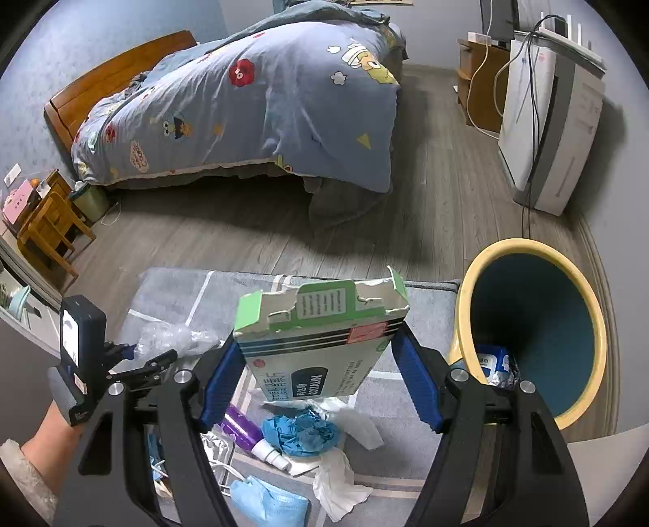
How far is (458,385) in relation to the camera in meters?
0.064

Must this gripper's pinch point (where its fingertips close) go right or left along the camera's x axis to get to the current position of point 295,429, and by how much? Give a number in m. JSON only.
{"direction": "left", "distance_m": 0.026}

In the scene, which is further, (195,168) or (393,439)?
(195,168)

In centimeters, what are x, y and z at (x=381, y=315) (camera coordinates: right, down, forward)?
(2.4, 2.0, 9.4)

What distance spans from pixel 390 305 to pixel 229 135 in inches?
25.02

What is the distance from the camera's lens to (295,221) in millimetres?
737

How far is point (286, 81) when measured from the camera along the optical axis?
41.0 centimetres

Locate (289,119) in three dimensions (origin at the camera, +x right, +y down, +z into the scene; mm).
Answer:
(-67, -304, 454)

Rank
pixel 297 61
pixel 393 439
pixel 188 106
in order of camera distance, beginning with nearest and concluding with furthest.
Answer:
pixel 393 439 < pixel 297 61 < pixel 188 106

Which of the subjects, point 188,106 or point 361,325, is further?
point 188,106

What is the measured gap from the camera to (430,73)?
6.226ft

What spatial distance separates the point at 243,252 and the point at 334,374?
24.63 inches

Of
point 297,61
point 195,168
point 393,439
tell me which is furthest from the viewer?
point 195,168

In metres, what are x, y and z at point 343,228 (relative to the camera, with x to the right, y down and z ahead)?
(0.061, -0.103, 0.690)

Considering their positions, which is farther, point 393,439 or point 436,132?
point 436,132

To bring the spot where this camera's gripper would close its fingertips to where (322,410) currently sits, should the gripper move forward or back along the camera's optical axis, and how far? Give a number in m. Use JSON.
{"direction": "forward", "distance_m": 0.088}

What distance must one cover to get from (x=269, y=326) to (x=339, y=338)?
2.9cm

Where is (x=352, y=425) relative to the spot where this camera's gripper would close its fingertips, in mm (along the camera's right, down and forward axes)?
(29, 120, 78)

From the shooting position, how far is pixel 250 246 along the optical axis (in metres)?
0.706

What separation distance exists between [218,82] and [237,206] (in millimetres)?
448

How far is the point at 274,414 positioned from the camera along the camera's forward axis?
23.4cm

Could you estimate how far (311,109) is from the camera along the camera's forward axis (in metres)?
0.430

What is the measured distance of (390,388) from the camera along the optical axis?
0.231 m

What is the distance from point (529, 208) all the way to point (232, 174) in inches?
40.09

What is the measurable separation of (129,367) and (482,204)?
0.977 metres

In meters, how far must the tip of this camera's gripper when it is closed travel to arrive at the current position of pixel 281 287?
0.205

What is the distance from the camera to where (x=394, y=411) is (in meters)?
0.215
